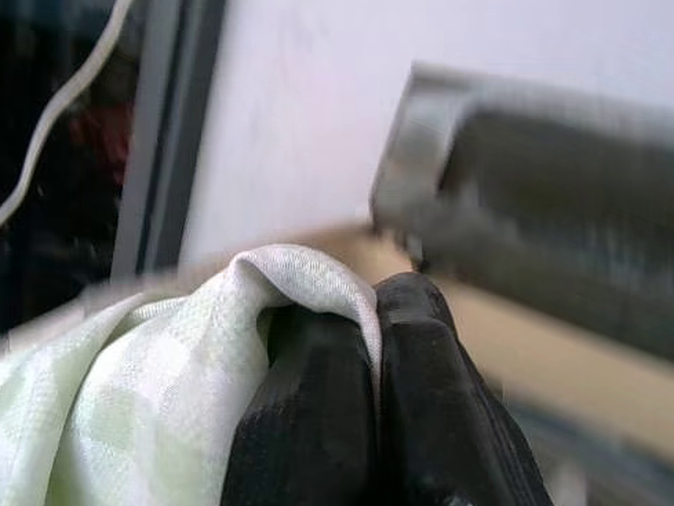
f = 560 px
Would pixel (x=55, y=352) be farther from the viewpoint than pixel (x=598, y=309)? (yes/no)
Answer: No
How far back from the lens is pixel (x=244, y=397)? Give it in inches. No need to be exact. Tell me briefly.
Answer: Depth: 3 inches.
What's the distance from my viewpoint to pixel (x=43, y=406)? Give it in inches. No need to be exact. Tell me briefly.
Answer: Roughly 4 inches from the viewpoint.
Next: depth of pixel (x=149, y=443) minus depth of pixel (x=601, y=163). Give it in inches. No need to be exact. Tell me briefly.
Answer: Close to -15 inches.
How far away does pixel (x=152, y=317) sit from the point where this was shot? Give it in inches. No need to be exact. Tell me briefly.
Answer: 4 inches, roughly.
